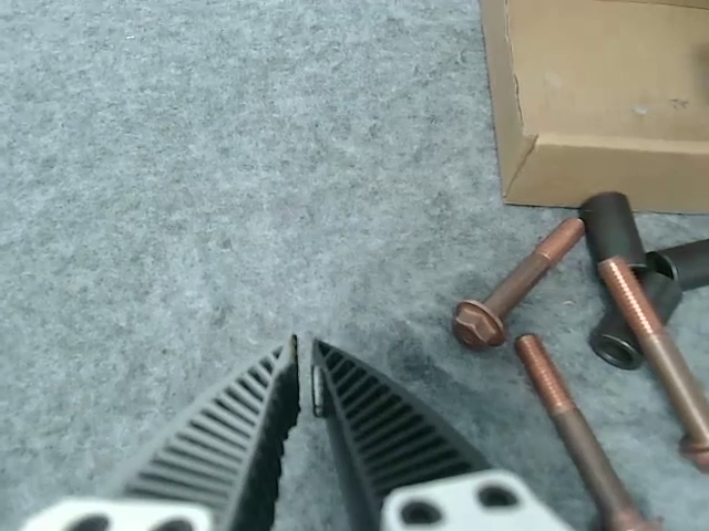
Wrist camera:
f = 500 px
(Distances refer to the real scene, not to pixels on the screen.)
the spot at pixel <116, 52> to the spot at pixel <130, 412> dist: 17 centimetres
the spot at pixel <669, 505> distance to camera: 15 centimetres
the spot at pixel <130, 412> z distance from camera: 16 centimetres
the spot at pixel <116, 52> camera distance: 24 centimetres
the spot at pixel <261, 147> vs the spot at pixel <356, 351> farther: The spot at pixel <261, 147>
